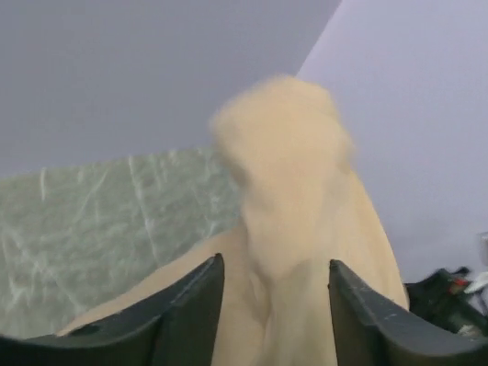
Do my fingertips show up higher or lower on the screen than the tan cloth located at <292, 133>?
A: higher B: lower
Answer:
B
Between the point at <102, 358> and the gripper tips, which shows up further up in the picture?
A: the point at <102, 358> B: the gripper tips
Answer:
B
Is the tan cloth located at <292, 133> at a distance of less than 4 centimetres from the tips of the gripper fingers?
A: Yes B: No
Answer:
B
